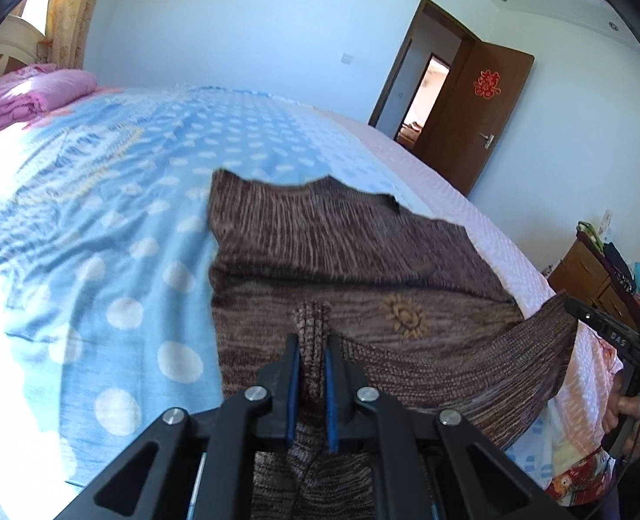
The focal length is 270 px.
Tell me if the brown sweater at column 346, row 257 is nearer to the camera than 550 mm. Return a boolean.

true

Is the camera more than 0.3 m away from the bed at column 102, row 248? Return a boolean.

false

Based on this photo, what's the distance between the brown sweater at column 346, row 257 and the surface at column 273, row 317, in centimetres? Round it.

~11 cm

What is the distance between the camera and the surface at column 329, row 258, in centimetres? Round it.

~26 cm

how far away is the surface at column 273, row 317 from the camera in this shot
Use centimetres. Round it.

~19 cm

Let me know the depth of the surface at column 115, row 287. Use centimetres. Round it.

~16 cm

